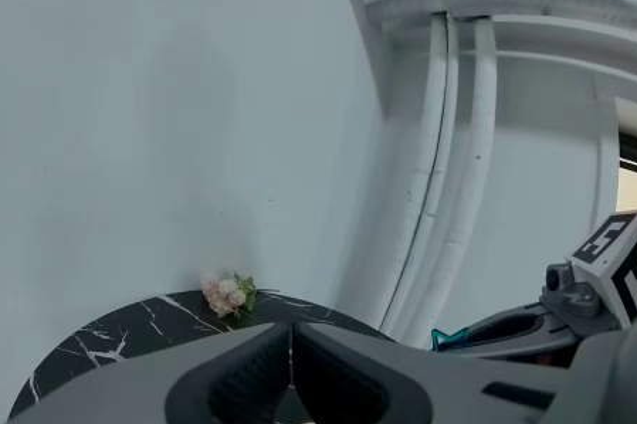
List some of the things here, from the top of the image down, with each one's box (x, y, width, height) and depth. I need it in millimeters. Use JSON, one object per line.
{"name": "white pipe", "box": [373, 14, 74, 312], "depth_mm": 720}
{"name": "pink flower bouquet", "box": [201, 274, 56, 44], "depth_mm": 522}

